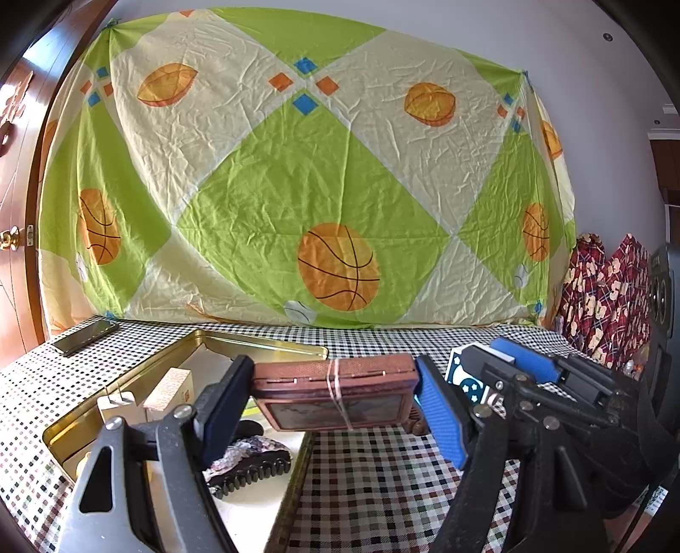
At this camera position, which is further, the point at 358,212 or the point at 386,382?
the point at 358,212

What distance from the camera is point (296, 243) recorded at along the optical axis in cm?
44.6

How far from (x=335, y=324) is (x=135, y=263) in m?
0.43

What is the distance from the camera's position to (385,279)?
487mm

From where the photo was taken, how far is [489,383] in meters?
0.12

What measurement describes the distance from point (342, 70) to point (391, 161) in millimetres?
224

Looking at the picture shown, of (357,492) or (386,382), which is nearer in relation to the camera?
(386,382)

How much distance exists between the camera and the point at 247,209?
1.372ft

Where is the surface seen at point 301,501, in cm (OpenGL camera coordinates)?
(-2.4, -16.1, -15.0)

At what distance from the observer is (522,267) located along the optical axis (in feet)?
1.77

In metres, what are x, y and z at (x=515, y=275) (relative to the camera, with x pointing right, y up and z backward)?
(0.467, 0.038, -0.543)

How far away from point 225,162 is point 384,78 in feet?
1.21

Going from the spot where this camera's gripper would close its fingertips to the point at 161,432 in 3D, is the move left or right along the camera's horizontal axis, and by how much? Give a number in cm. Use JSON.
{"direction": "left", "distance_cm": 5.1}

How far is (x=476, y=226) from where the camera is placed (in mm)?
499

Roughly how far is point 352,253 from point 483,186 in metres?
0.35

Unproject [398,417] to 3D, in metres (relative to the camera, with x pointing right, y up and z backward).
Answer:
(0.033, -0.062, -0.115)

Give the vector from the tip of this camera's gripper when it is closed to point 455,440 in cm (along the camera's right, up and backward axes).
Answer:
(3.9, -1.2, 6.6)

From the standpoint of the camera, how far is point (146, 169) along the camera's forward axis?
1.191 ft

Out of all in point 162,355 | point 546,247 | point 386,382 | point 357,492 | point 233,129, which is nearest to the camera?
point 386,382

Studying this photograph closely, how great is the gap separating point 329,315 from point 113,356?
0.40 metres

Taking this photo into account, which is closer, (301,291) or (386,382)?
(386,382)

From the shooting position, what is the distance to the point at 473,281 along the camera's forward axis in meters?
0.52

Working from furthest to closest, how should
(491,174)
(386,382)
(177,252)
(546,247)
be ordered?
(546,247), (491,174), (177,252), (386,382)

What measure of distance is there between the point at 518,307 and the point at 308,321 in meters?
0.54

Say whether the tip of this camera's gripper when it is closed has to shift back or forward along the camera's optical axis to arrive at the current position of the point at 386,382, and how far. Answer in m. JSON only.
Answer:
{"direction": "back", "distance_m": 0.032}

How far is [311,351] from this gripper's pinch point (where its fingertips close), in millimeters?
199

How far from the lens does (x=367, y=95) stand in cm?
40.4
